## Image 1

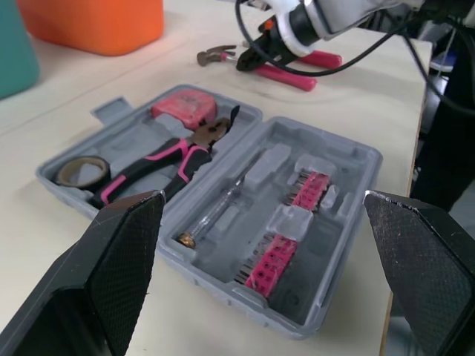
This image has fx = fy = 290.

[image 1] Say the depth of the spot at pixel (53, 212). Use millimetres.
Estimated at 231 mm.
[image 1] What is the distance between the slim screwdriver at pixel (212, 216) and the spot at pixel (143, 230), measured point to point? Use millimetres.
It comes to 145 mm.
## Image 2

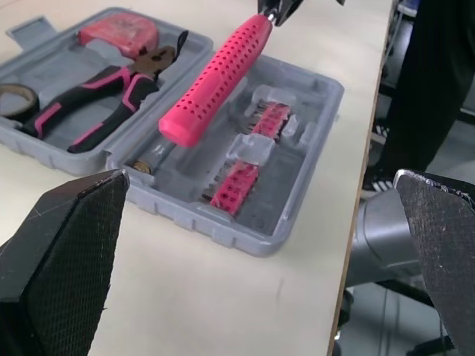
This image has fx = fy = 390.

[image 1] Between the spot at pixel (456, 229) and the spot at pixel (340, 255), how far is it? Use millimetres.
139 mm
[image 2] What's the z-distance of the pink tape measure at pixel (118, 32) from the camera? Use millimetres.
347 mm or so.
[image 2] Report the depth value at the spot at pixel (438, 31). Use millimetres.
The spot at pixel (438, 31) sits about 948 mm away.
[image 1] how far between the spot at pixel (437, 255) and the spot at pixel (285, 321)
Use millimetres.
My estimate is 115 mm.
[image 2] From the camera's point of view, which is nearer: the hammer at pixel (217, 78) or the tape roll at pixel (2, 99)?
The hammer sits closer.
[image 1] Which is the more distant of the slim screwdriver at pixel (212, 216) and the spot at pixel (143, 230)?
The slim screwdriver at pixel (212, 216) lies farther out.
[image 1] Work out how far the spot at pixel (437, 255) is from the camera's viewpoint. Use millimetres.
Depth: 66 mm.
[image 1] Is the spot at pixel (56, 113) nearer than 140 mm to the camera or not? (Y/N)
N.
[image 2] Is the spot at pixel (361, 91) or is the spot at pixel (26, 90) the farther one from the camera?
The spot at pixel (361, 91) sits farther back.
